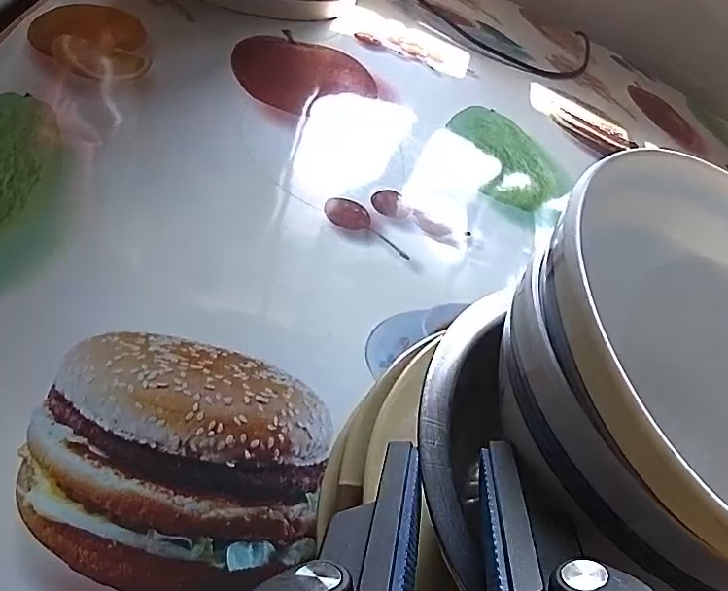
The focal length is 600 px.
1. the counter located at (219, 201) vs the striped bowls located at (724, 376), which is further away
the counter
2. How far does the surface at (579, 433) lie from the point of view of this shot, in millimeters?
roughly 94 millimeters
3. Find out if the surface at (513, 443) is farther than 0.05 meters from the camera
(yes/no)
yes
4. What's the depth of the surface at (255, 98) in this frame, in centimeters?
roughly 27.7 centimeters
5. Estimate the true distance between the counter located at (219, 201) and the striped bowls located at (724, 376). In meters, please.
roughly 0.187 meters
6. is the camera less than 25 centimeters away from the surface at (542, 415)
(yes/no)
yes
